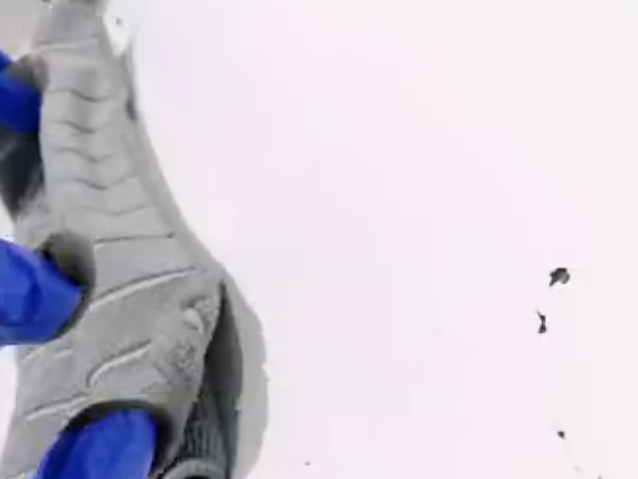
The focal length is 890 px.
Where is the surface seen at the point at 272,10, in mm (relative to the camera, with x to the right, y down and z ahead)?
(-17, -79, 318)

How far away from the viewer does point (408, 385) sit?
179mm

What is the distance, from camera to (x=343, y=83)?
0.251 meters

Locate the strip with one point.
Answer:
(115,253)

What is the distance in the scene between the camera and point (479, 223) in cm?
18.2

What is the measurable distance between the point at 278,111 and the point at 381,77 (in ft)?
0.171

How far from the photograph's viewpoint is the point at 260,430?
0.696 ft

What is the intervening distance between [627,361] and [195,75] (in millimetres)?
253

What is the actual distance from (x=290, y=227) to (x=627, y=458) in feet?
0.413

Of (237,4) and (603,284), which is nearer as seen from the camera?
(603,284)

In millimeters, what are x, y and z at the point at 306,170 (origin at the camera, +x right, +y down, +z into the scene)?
(-4, -19, 249)

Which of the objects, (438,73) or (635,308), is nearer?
(635,308)

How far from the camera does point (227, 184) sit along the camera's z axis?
0.290 meters

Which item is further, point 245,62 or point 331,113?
point 245,62

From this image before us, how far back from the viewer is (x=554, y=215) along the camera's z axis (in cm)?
16.8

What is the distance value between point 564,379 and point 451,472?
0.087 ft

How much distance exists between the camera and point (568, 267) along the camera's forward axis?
0.526ft

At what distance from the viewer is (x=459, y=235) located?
0.185 metres
